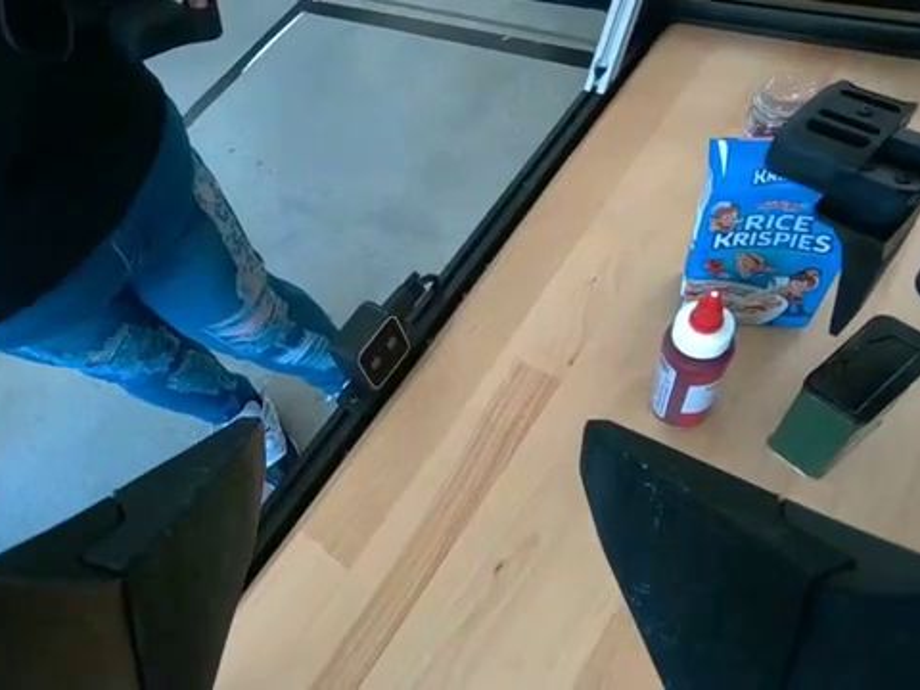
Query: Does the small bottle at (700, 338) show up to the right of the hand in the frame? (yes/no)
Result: Yes
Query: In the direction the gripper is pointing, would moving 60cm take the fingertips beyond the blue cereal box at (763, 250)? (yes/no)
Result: Yes
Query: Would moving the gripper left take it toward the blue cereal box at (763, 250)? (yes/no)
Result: No
